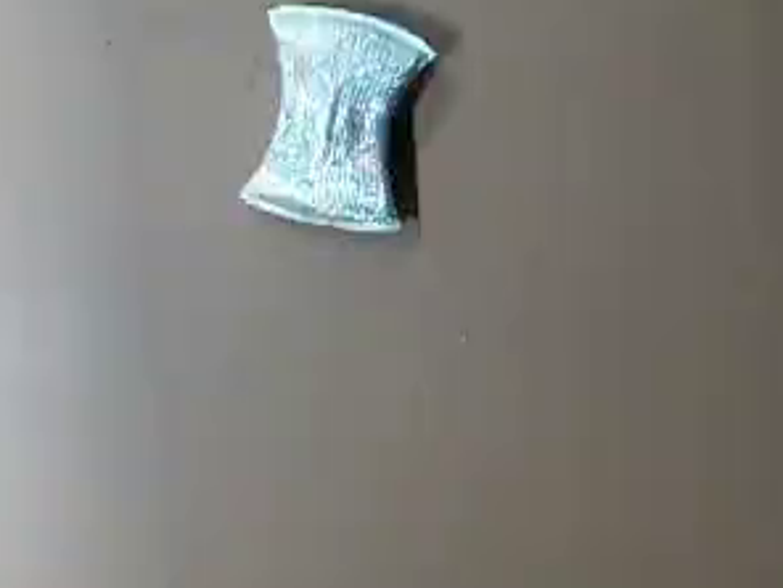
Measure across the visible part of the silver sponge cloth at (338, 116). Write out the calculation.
True span ≈ 11.8 cm
Opposite edges: (321, 223), (356, 14)
Span in pixels = √((356 − 321)² + (223 − 14)²) = 212 px
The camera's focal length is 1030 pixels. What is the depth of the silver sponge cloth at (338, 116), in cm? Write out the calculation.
Depth = focal length × true span / span in pixels = 1030 × 11.8 / 212 = 57.3 cm
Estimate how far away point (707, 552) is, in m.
0.647
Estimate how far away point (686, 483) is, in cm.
63.7
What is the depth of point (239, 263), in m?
0.617
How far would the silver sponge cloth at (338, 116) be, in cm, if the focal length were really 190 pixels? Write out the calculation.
Depth = focal length × true span / span in pixels = 190 × 11.8 / 212 = 10.6 cm
